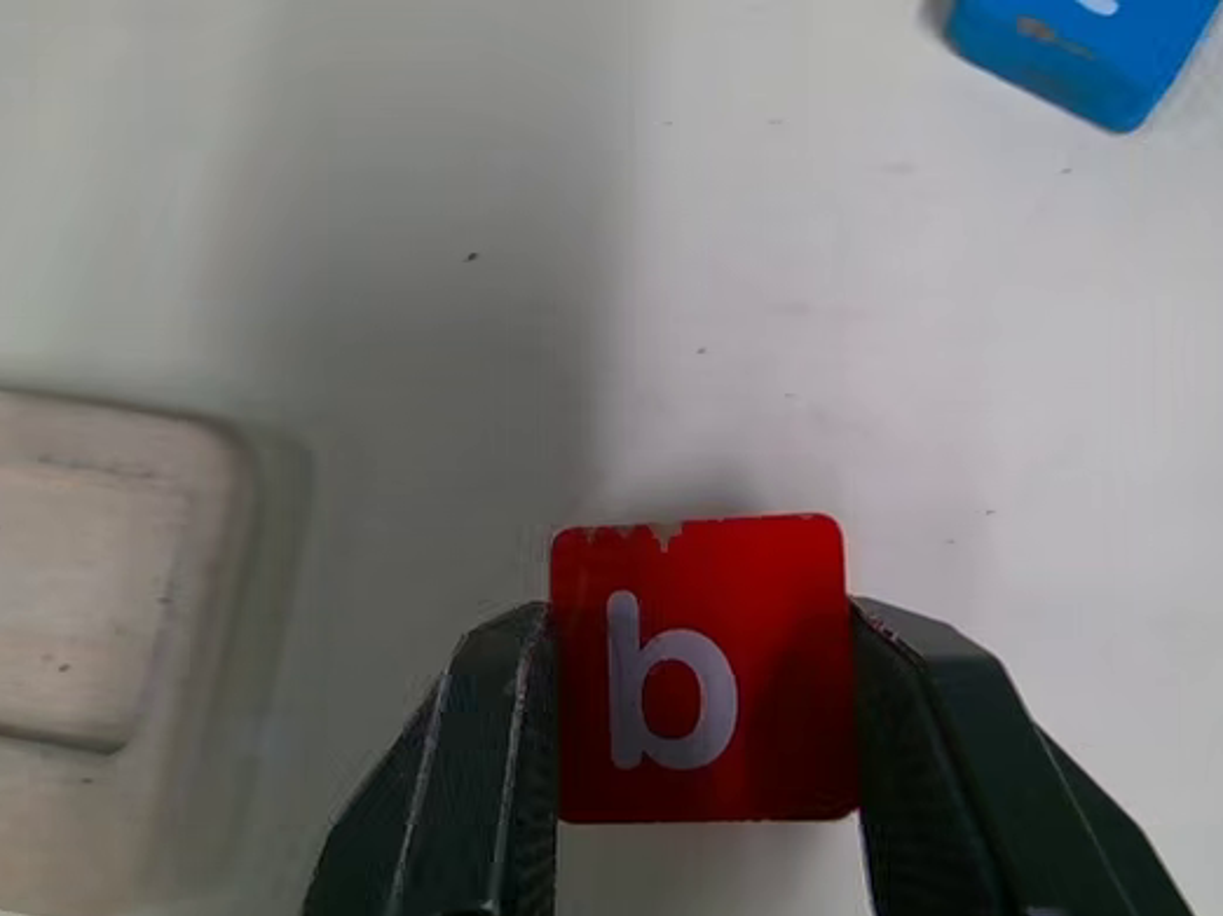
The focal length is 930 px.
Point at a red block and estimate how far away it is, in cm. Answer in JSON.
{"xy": [704, 633], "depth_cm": 9.5}
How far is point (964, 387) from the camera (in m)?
0.137
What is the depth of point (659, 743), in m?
0.095
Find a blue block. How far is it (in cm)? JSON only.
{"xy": [1104, 59], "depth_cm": 12.6}
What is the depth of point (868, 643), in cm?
8.8
